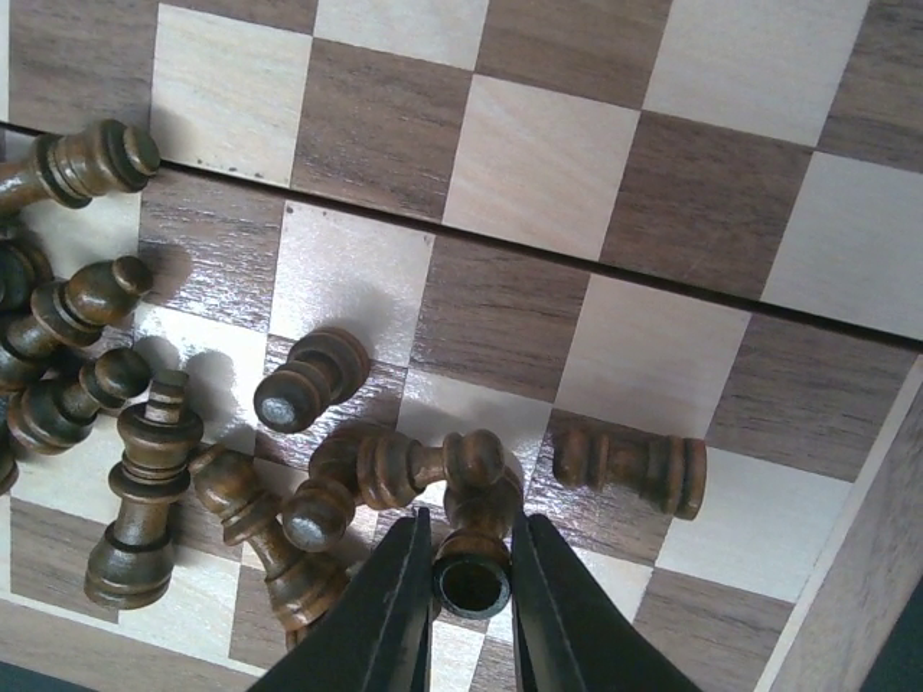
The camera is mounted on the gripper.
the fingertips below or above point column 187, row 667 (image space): Above.
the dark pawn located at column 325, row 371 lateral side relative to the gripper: Left.
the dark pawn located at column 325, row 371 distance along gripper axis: 2 centimetres.
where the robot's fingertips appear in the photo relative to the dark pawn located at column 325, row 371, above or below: Below.
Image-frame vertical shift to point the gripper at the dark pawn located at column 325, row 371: Up.
